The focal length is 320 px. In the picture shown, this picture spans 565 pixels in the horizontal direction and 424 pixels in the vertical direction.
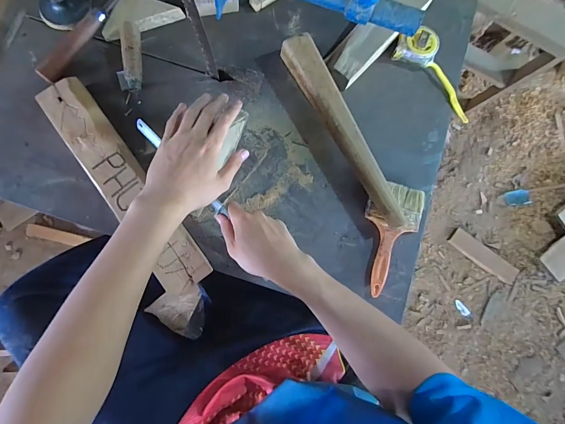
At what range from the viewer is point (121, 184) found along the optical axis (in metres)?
0.477

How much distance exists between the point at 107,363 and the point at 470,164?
5.073 ft

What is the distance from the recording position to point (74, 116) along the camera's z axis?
481mm

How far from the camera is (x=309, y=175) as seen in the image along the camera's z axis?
21.78 inches

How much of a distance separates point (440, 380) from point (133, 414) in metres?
0.419

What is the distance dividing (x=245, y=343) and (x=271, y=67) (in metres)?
0.473

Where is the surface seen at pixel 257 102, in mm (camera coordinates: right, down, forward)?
(-48, -196, 558)

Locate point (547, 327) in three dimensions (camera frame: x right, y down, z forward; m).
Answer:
(1.043, 0.456, 1.379)

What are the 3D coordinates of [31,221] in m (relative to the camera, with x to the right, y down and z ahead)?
(-0.956, 0.033, 1.133)

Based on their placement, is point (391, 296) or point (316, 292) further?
point (391, 296)

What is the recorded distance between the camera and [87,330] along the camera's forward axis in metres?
0.285

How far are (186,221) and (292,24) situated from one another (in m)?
0.411

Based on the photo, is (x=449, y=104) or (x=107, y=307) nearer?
(x=107, y=307)

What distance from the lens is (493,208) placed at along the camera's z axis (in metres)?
1.447

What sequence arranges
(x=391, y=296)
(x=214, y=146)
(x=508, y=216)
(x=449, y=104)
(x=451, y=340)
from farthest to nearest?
(x=508, y=216), (x=451, y=340), (x=449, y=104), (x=391, y=296), (x=214, y=146)

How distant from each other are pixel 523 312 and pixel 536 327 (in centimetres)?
7.3

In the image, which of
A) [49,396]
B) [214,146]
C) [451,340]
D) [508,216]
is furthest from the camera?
[508,216]

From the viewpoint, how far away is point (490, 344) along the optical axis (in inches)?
52.69

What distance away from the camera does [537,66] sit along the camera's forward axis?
1.037m

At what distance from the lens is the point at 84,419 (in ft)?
0.930

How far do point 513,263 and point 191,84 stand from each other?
1.445m

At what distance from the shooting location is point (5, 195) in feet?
1.606

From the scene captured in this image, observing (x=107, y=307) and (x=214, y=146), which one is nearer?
(x=107, y=307)
